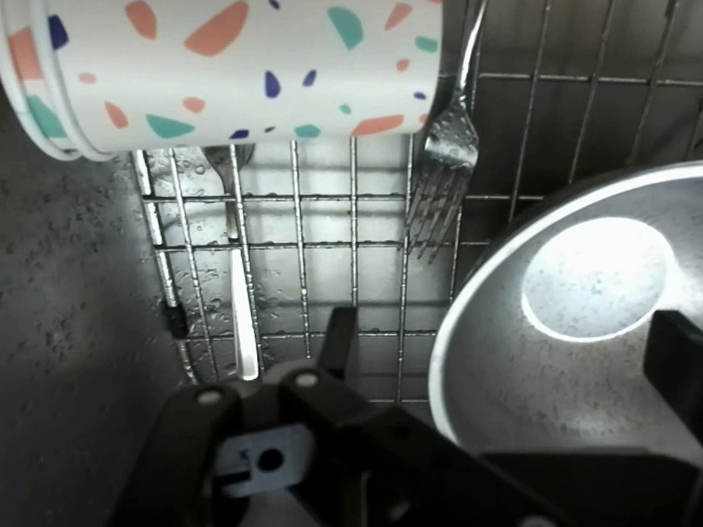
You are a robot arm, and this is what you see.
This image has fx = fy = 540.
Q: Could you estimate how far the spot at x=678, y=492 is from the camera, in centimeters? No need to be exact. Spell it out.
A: eight centimetres
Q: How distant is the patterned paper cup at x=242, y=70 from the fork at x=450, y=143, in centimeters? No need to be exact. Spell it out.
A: twelve centimetres
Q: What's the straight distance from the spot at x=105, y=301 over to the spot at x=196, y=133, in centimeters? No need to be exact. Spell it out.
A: twelve centimetres
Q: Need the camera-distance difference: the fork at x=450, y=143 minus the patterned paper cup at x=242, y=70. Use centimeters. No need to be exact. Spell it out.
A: nine centimetres
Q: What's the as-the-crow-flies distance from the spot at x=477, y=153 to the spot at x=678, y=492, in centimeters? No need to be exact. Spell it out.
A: twenty centimetres
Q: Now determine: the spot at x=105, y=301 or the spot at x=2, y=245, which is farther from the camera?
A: the spot at x=105, y=301
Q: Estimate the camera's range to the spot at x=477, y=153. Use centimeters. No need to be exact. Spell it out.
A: twenty-six centimetres
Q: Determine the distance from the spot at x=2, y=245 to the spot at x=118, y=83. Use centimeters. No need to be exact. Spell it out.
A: eight centimetres
